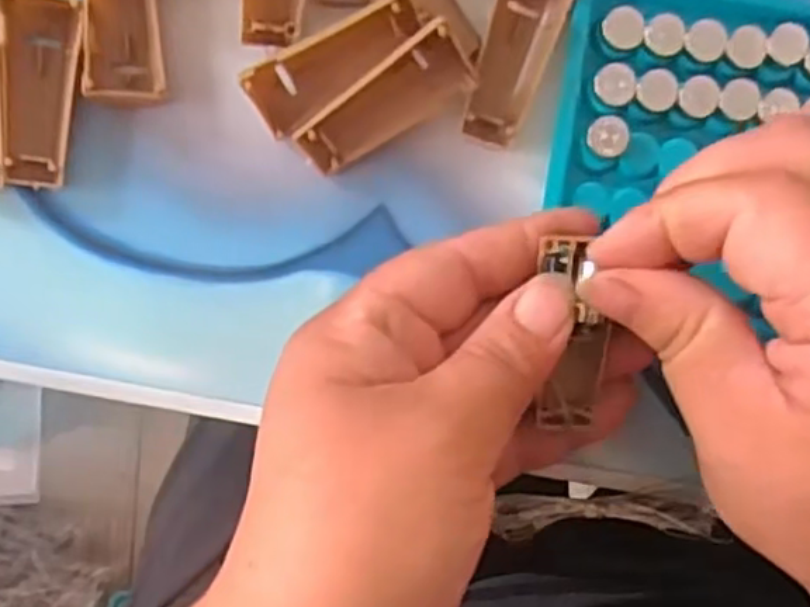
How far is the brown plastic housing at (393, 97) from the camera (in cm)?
24.3
